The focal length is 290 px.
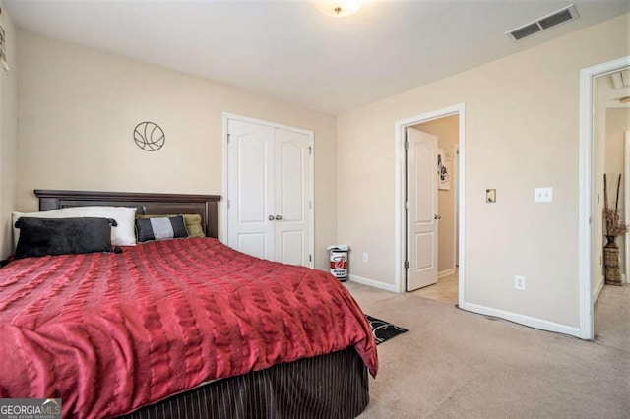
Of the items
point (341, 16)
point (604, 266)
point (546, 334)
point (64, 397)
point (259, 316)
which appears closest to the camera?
point (64, 397)

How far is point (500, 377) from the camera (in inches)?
70.7

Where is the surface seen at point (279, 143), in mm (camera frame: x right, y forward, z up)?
(-465, 3812, 860)

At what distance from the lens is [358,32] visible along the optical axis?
2.32m

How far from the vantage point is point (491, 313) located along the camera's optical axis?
2.82 metres

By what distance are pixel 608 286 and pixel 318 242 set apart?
3730 millimetres

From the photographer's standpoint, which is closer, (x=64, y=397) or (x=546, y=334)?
(x=64, y=397)

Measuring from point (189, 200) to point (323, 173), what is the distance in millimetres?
1945

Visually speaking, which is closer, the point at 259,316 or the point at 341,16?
the point at 259,316

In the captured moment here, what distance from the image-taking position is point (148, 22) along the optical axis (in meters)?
2.21

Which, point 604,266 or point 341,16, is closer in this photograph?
point 341,16

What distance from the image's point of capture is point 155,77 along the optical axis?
2904mm

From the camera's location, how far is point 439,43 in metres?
2.49

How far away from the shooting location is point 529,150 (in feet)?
8.54

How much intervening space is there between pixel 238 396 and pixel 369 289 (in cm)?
294

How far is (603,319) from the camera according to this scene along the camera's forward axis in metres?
2.67

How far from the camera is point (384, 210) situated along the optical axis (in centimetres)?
383

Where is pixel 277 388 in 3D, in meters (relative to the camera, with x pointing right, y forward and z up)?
(-0.15, 1.19, -0.72)

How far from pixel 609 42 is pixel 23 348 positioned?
3648 millimetres

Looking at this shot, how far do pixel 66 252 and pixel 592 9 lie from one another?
401 cm

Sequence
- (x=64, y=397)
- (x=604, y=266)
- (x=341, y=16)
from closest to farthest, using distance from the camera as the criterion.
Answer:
1. (x=64, y=397)
2. (x=341, y=16)
3. (x=604, y=266)

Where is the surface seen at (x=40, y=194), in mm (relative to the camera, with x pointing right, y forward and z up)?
(-2182, 2344, 121)

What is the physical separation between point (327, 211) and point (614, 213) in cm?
379
